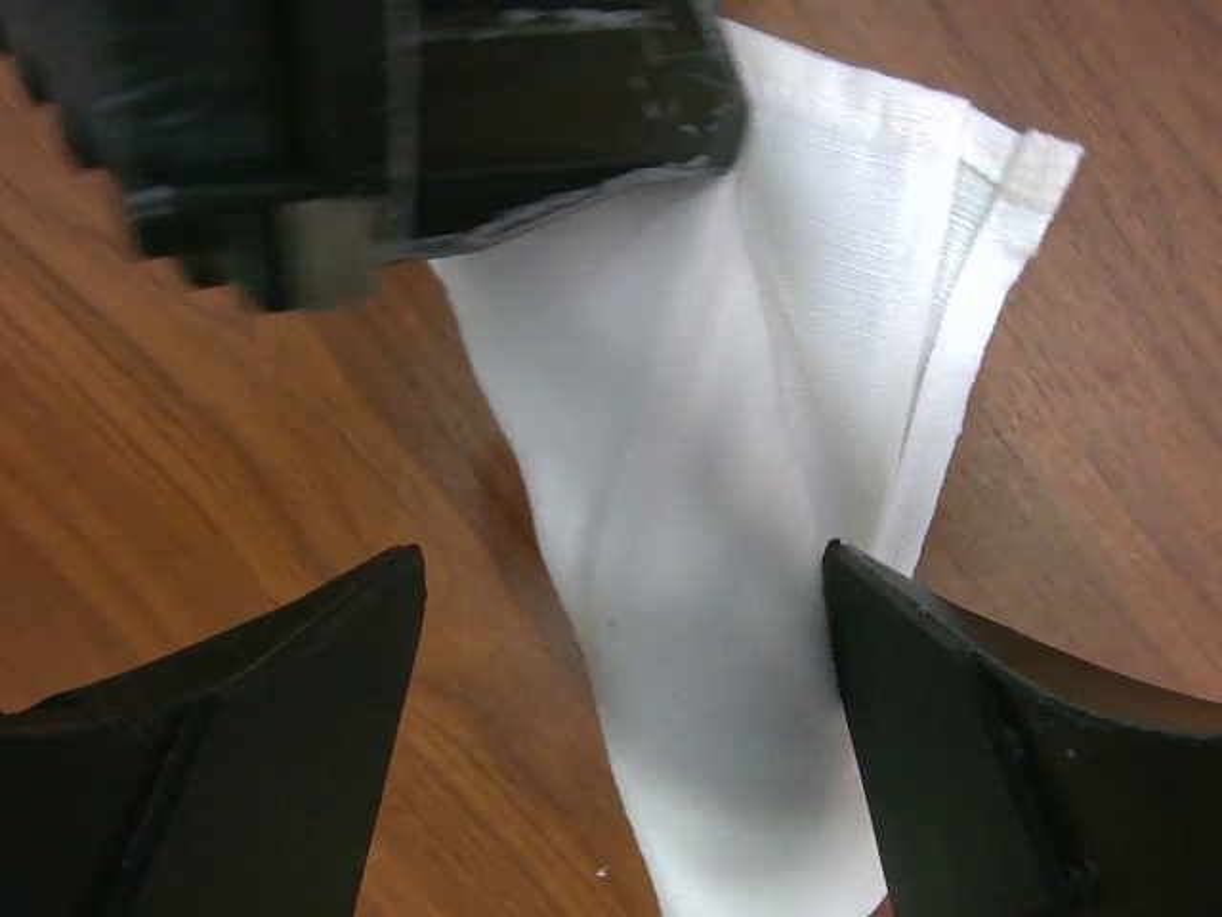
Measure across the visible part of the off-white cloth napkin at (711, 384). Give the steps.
Physical size ≈ 15.1 cm
Edge pixels: (611, 762), (800, 50)
Size in the image = sqrt((800 - 611)^2 + (762 - 50)^2) = 737 px
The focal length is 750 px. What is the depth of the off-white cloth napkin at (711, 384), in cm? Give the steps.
Depth = focal length * physical size / size in the image = 750 * 15.1 / 737 = 15.4 cm
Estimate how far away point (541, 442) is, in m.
0.163
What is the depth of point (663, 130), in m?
0.116
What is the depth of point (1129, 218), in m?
0.136
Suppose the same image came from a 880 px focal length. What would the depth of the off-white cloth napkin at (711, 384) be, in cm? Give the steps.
Depth = focal length * physical size / size in the image = 880 * 15.1 / 737 = 18.0 cm
